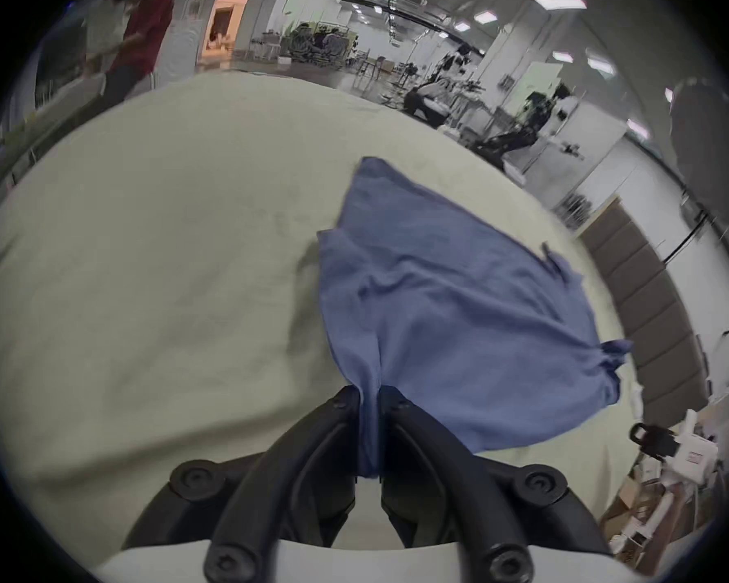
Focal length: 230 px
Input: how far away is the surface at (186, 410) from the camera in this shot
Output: 8.9 cm
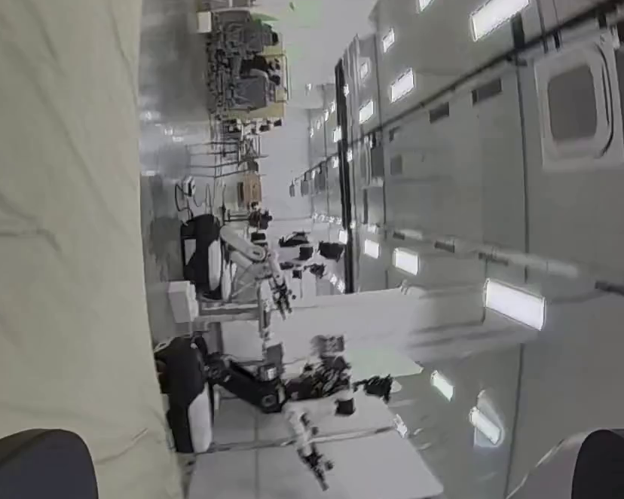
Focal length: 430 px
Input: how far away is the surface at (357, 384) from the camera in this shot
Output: 278.7 cm
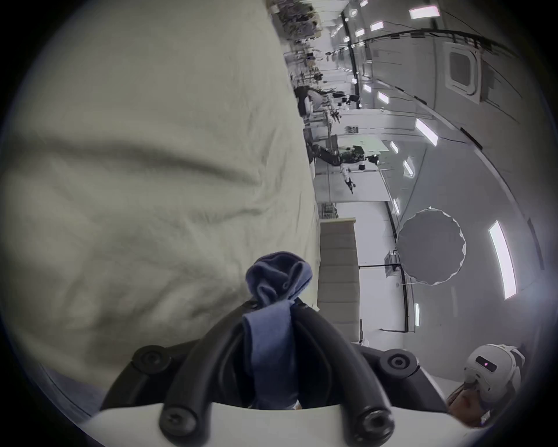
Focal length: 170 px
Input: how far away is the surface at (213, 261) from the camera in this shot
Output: 15.7 cm
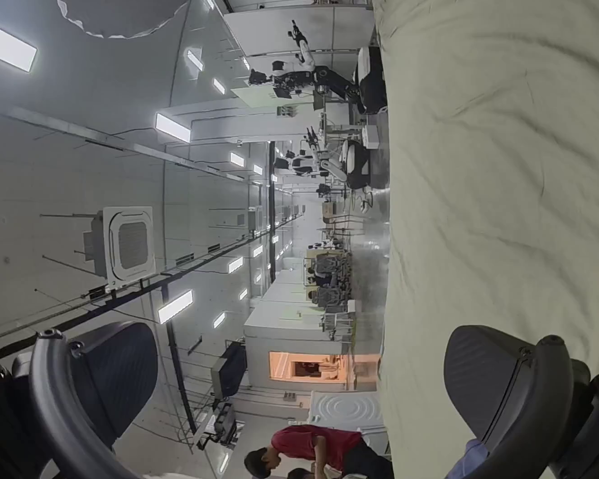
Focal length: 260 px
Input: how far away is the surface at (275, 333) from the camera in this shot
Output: 716.5 cm
